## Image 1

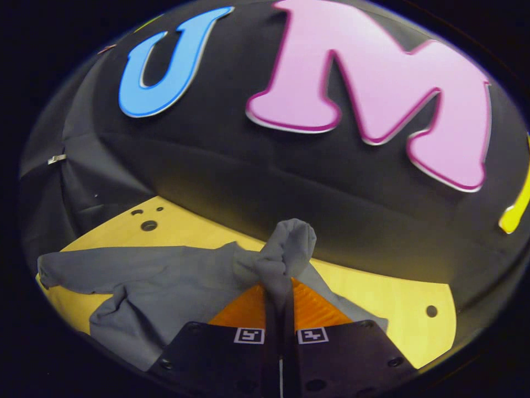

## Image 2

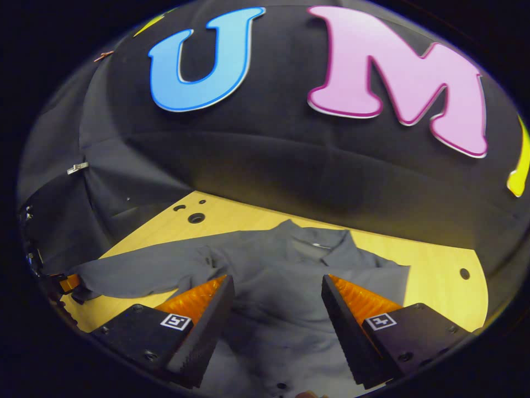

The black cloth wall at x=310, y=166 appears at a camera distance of 34.9 cm.
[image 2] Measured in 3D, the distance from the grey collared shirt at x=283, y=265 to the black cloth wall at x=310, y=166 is 23.3 cm.
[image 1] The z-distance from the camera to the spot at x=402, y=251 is 25.9 cm.
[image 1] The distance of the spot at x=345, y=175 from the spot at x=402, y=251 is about 23.0 cm.
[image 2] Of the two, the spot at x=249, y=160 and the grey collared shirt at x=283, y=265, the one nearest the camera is the grey collared shirt at x=283, y=265.
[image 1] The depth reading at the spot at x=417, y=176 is 16.6 cm.
